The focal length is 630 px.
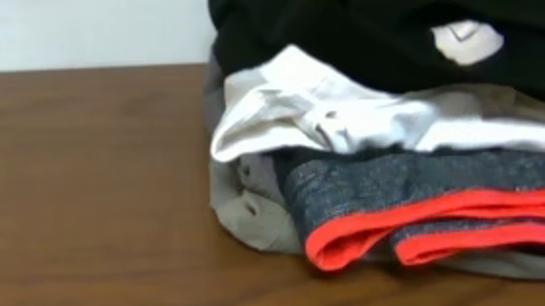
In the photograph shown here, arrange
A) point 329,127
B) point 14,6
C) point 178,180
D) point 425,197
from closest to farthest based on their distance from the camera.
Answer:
point 425,197 → point 329,127 → point 178,180 → point 14,6

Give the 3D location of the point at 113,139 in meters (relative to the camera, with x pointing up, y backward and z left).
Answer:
(0.011, -0.471, 0.120)

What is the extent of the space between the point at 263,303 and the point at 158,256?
0.067 m

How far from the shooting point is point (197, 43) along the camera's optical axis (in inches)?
23.47

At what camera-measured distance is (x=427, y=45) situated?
346 mm

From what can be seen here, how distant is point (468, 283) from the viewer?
0.360 metres

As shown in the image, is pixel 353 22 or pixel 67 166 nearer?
pixel 353 22

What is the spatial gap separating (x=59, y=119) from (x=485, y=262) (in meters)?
0.322

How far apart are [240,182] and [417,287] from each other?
0.110m

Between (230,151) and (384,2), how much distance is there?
0.113 m

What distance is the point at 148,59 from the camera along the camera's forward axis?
0.594 metres

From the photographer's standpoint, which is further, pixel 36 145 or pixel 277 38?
pixel 36 145

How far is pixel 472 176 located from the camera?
329 millimetres

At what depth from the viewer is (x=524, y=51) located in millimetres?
342

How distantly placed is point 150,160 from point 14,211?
10.6 cm

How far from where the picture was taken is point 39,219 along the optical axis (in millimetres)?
377

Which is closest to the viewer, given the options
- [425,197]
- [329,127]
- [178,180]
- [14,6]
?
[425,197]

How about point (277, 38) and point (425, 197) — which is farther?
point (277, 38)

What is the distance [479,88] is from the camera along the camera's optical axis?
1.151 ft

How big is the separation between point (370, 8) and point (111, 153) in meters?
0.206

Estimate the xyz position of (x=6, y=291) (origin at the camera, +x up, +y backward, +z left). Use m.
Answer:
(-0.075, -0.319, 0.143)

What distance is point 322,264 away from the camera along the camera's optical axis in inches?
12.71

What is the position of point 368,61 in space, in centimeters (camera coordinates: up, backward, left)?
(4.5, -33.9, -4.6)
